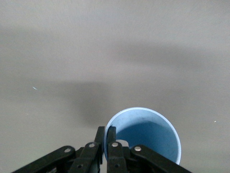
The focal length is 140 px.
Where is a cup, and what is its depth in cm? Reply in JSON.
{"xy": [143, 133], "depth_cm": 18.9}
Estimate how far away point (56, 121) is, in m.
0.340
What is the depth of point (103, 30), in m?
0.251
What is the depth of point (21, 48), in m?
0.265
